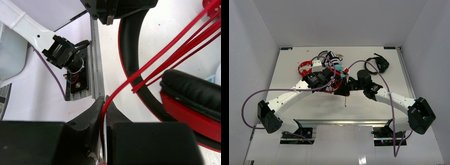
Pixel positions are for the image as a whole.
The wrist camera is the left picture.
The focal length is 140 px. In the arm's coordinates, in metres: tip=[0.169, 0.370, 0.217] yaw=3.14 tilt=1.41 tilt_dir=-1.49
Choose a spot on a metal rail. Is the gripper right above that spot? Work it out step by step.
Metal rail: at (95, 62)
Spot straight below the gripper: (146, 130)
Error right in the picture ≈ -0.156 m
Error up in the picture ≈ 0.251 m
Picture right, in the arm's axes = (cos(yaw), sin(yaw)) = (cos(3.14), sin(3.14)) = (-1.000, 0.002)
Picture up, in the arm's axes = (-sin(yaw), cos(yaw)) = (-0.002, -1.000)
Move = error right × picture right + error up × picture up = -0.156 × (-1.000, 0.002) + 0.251 × (-0.002, -1.000) = (0.155, -0.251) m
Goal = tip + move = (0.169, 0.370) + (0.155, -0.251) = (0.324, 0.119) m
Distance to move = √(0.155² + (-0.251)²) = 0.295 m
Lined up (within 0.02 m)? 0.295 ≥ 0.02, so no
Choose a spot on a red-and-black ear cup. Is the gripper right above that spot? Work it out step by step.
Red-and-black ear cup: at (193, 99)
Spot straight below the gripper: (146, 130)
Error right in the picture ≈ 0.080 m
Error up in the picture ≈ -0.024 m, ignoring height (the point only appears above the landing spot because of the viewpoint)
Picture right, in the arm's axes = (cos(yaw), sin(yaw)) = (cos(3.14), sin(3.14)) = (-1.000, 0.002)
Picture up, in the arm's axes = (-sin(yaw), cos(yaw)) = (-0.002, -1.000)
Move = error right × picture right + error up × picture up = 0.080 × (-1.000, 0.002) + (-0.024) × (-0.002, -1.000) = (-0.080, 0.024) m
Goal = tip + move = (0.169, 0.370) + (-0.080, 0.024) = (0.089, 0.394) m
Distance to move = √((-0.080)² + 0.024²) = 0.084 m
Lined up (within 0.02 m)? 0.084 ≥ 0.02, so no
